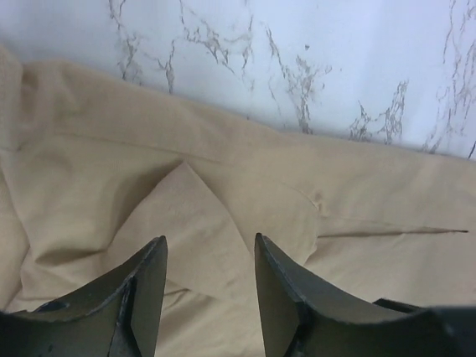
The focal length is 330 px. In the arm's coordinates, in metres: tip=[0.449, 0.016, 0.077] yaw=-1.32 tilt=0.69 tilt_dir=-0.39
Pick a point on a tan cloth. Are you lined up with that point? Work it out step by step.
Tan cloth: at (72, 163)
Spot straight below the gripper: (178, 215)
Offset right in the image ≈ -0.050 m
Offset up in the image ≈ 0.031 m
Image right, in the arm's axes = (cos(yaw), sin(yaw)) = (cos(-1.32), sin(-1.32)) = (0.248, -0.969)
Image up, in the arm's axes = (-sin(yaw), cos(yaw)) = (0.969, 0.248)
Move = offset right × image right + offset up × image up = -0.050 × (0.248, -0.969) + 0.031 × (0.969, 0.248) = (0.018, 0.056) m
Target = tip + move = (0.449, 0.016) + (0.018, 0.056) = (0.467, 0.072) m
Distance to move = √(0.018² + 0.056²) = 0.059 m
Lined up (within 0.02 m)? 0.059 ≥ 0.02, so no
